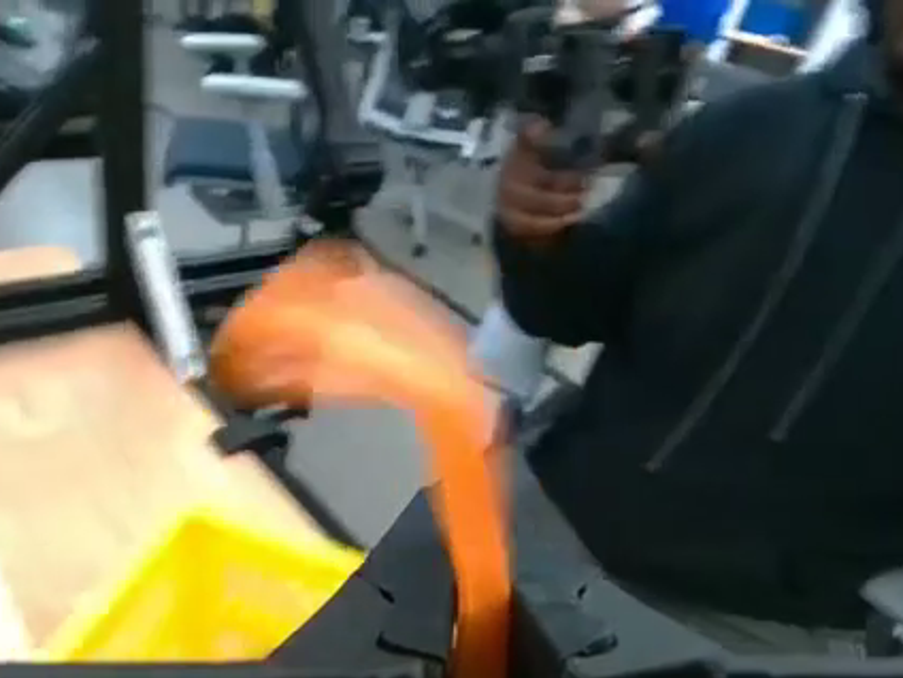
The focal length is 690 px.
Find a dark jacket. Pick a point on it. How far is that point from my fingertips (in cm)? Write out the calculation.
Where the fingertips would meet: at (450, 511), depth ≈ 11.0 cm
Dark jacket: at (814, 386), depth ≈ 54.2 cm
Forward = object depth - fingertip depth = 54.2 - 11.0 = 43.2 cm
Right of the fingertips ≈ 32.9 cm
Down from the fingertips ≈ -2.2 cm
Straight-line distance = √(forward² + right² + down²) = √(43.2² + 32.9² + (-2.2)²) = 54.3 cm
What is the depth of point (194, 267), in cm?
71.5
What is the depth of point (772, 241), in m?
0.54
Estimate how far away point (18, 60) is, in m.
0.95
